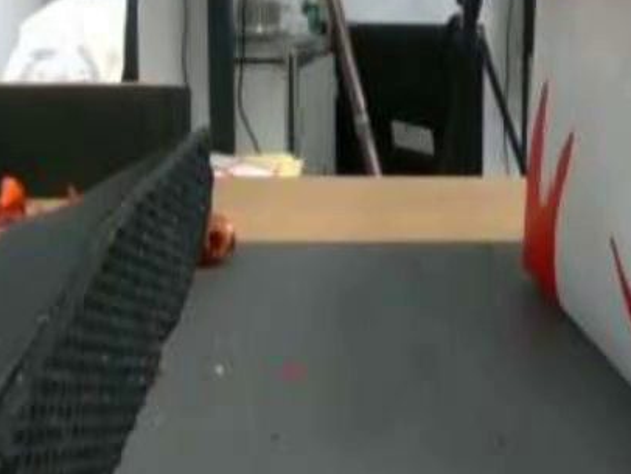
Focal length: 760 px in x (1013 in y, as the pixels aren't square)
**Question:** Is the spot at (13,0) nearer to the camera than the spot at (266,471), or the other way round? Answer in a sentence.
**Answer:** The spot at (266,471) is in front.

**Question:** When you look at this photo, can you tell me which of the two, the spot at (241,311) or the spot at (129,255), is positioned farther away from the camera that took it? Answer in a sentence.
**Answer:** The spot at (241,311) is farther.

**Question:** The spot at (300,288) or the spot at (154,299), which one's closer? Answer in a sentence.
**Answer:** I'd say the spot at (154,299).

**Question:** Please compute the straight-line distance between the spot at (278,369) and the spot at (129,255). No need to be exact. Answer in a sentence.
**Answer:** That's roughly 28 cm.

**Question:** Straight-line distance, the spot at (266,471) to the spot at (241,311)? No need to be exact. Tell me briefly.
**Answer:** About 15 cm, straight-line.

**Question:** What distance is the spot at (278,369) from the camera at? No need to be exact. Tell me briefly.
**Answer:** Roughly 38 cm from the viewpoint.

